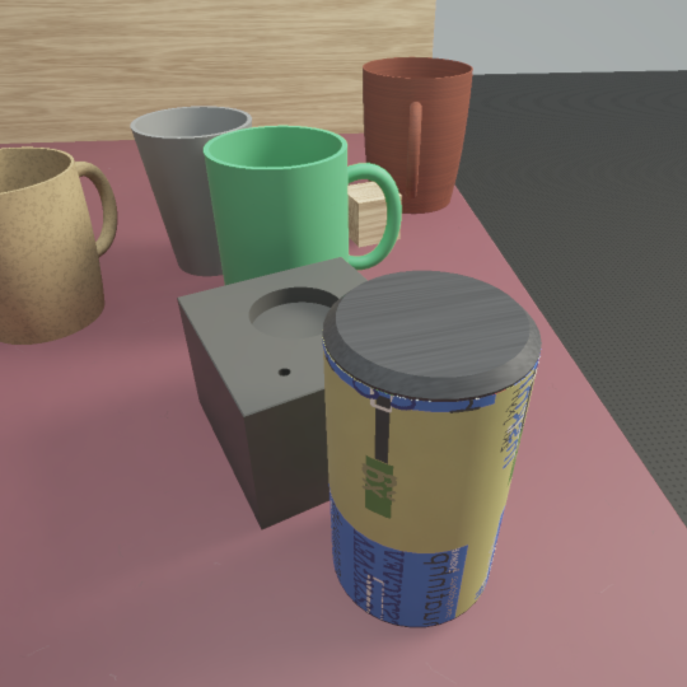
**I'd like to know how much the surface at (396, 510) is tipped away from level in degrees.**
90 degrees.

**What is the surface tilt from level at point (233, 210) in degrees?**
90 degrees.

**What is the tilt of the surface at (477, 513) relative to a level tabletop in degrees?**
90 degrees.

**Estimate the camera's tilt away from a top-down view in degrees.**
54 degrees.

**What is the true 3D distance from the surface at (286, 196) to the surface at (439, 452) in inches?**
8.2 in.

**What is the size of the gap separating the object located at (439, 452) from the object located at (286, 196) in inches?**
5.7 in.

